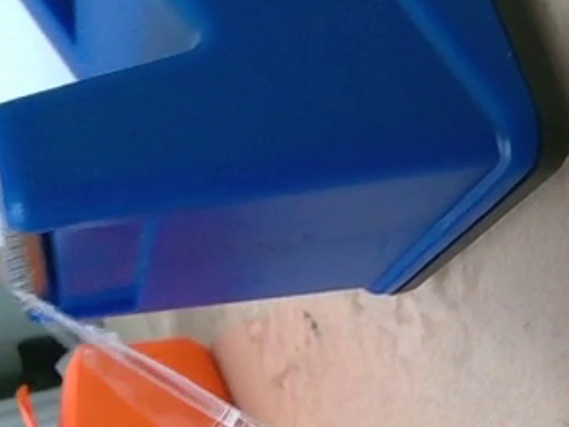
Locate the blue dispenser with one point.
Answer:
[244,51]

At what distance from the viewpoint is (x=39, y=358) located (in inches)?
134.47

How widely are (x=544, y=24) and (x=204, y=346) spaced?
0.268 m

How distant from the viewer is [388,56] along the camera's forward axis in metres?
0.092

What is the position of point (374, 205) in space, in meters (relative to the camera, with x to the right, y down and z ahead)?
(0.012, -0.001, 0.100)

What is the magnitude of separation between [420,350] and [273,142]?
7.7 centimetres

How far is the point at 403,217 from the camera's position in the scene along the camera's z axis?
0.348 feet

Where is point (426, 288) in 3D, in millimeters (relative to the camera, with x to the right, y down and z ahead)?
(27, 14, 144)

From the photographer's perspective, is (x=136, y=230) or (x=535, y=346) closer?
(x=136, y=230)

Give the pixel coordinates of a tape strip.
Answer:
[167,406]

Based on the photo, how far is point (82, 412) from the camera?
295mm

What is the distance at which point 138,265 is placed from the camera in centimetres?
10.3

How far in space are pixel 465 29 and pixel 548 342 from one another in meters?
0.048

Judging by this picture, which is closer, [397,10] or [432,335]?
[397,10]

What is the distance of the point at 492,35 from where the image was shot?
3.69 inches

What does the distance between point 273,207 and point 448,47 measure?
29mm

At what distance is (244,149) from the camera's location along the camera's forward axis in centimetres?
8.8

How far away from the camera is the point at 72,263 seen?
0.099m

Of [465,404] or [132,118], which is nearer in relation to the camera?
[132,118]
